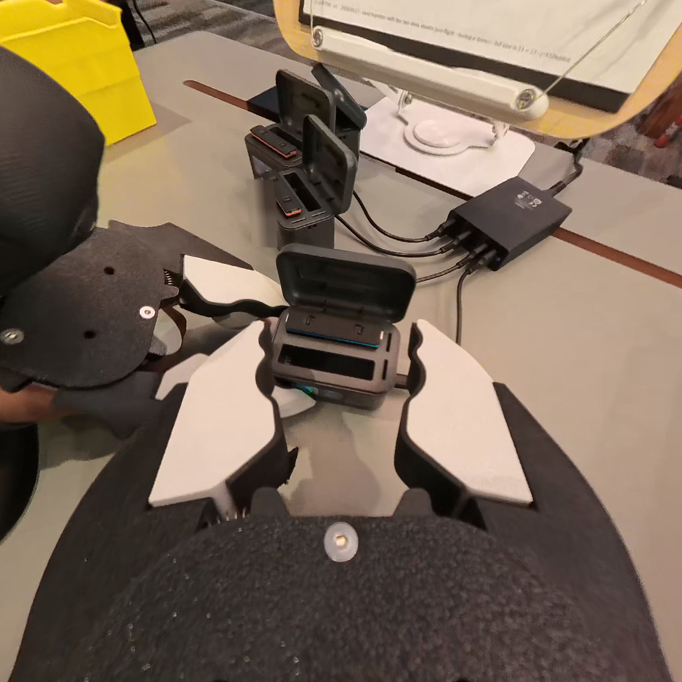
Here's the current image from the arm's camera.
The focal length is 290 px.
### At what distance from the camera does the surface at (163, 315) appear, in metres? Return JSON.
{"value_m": 0.158}

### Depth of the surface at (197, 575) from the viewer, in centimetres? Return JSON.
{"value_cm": 4.5}

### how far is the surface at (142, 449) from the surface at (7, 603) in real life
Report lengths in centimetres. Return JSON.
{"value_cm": 18.5}

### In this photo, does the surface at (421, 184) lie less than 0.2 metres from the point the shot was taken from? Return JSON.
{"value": false}

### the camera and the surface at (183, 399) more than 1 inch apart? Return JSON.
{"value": true}

